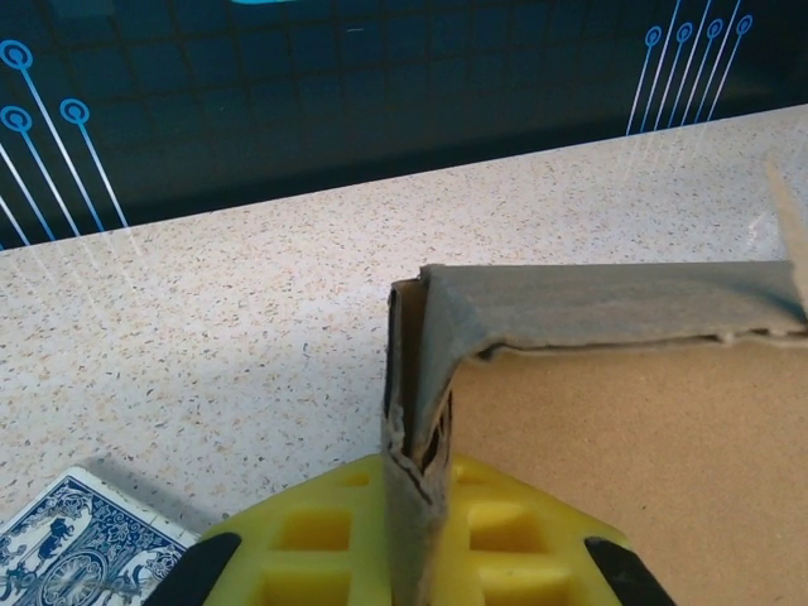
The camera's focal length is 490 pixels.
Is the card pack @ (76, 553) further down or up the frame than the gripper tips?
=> In the frame, the card pack @ (76, 553) appears further down.
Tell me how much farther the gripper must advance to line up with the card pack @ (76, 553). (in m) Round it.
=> 0.05 m.
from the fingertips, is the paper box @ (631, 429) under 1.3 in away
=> Nope.
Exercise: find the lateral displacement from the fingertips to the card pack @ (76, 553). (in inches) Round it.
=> It comes to 5 in to the left.
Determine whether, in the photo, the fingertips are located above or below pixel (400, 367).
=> In the photo, the fingertips are below pixel (400, 367).
